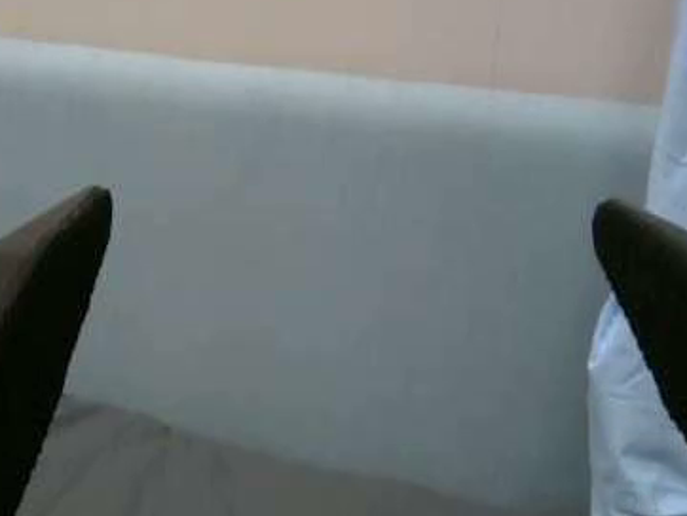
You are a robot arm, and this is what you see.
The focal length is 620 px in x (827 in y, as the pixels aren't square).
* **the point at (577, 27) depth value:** 82 centimeters
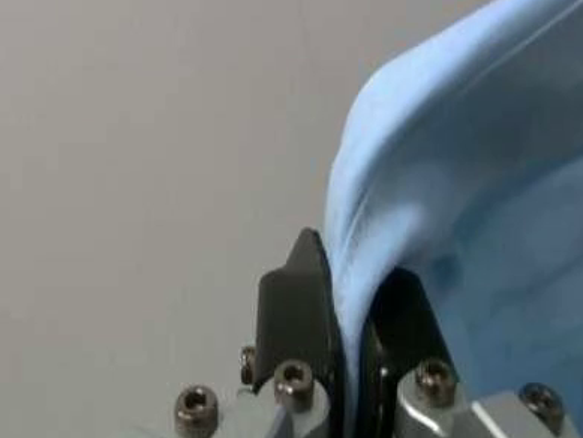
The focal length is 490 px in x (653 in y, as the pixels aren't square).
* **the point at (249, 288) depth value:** 79 centimeters
